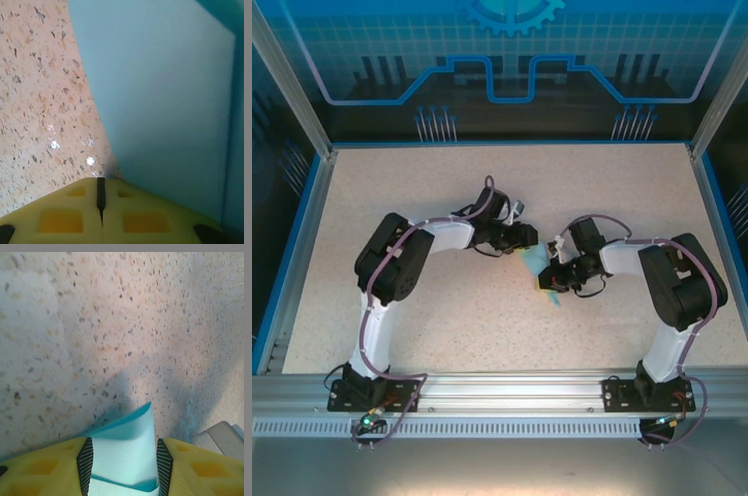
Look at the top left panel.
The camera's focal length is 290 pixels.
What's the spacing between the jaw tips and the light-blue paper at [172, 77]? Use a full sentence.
The light-blue paper at [172, 77] is located 5.0cm from the end effector's fingertips.
